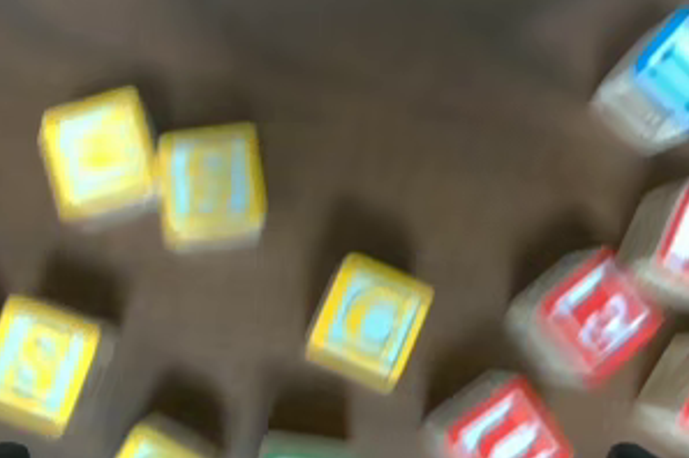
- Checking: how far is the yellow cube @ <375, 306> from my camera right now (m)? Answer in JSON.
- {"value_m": 0.227}
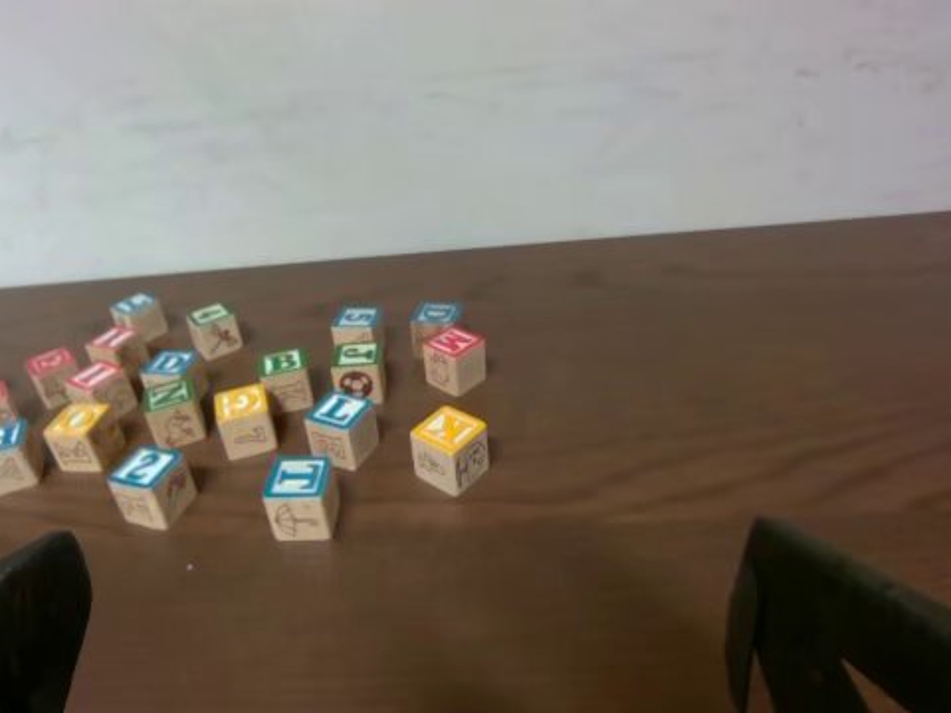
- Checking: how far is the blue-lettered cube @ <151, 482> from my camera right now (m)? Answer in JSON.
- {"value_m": 0.327}
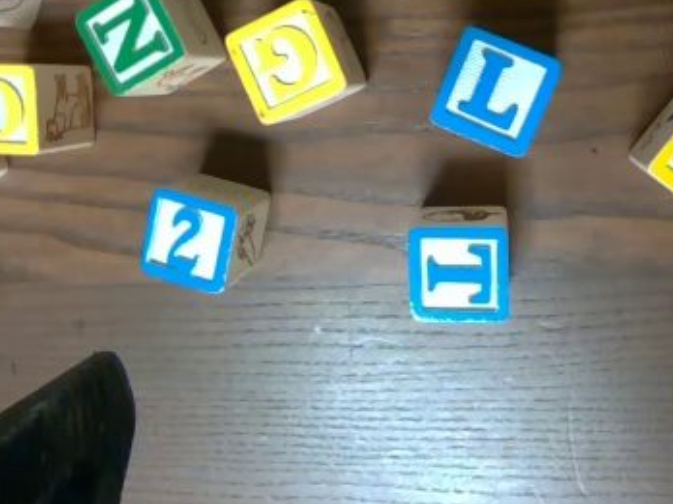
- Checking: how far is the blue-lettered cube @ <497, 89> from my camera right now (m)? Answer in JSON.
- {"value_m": 0.180}
